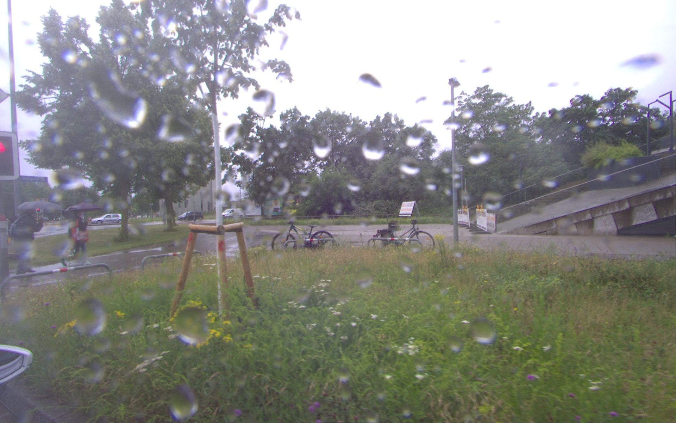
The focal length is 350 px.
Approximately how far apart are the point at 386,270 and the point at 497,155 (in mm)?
37421

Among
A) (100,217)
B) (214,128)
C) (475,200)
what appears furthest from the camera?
(100,217)

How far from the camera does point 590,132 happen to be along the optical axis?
39.5 m

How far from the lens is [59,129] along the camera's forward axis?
14360 millimetres

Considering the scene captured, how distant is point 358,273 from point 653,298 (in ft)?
13.8

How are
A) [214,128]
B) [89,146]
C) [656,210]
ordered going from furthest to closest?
[89,146]
[656,210]
[214,128]

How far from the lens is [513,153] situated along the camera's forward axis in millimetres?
38920

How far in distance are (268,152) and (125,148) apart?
34.7 metres

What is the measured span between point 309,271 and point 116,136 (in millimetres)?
12872

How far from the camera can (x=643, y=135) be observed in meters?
36.1

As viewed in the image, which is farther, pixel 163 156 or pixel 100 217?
pixel 100 217

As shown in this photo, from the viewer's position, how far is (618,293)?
15.0 ft

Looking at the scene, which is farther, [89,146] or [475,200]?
[475,200]

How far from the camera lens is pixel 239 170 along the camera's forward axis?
170 ft

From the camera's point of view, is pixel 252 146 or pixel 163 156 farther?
pixel 252 146

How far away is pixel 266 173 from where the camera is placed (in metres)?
51.9

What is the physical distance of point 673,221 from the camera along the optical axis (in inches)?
479

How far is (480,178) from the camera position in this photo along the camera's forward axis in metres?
39.6

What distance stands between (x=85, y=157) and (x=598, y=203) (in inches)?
842

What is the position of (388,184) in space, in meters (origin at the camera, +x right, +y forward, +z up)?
(6.02, 41.67, 3.82)

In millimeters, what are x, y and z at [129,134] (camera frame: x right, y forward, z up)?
(-10424, 17210, 4009)

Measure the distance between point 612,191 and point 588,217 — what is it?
129 centimetres

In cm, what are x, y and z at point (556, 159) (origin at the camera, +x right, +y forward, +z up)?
(2203, 3498, 566)
